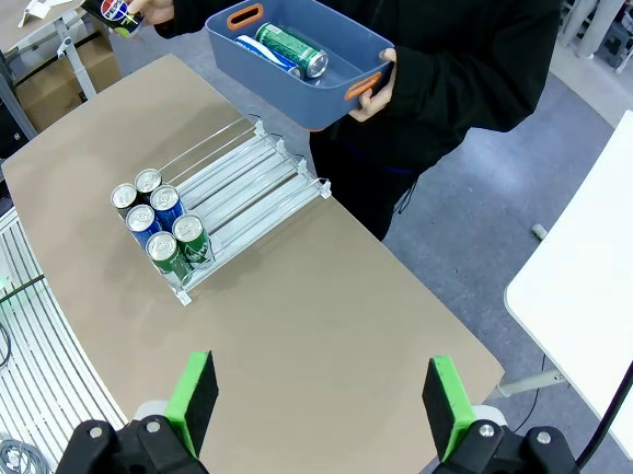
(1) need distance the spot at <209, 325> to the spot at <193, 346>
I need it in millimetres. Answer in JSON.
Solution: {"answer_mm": 49}
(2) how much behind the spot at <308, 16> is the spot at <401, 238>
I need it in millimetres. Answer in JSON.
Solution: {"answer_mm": 1185}
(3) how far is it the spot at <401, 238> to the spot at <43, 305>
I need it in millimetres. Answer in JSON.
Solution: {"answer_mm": 1498}
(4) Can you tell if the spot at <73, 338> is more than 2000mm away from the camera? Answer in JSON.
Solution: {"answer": false}
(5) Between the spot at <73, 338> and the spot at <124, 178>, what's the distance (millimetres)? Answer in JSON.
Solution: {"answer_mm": 392}
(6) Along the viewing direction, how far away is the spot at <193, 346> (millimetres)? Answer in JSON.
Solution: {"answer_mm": 670}
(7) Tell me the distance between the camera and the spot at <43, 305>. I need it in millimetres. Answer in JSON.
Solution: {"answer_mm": 798}
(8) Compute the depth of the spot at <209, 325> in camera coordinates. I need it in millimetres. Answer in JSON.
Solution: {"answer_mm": 690}
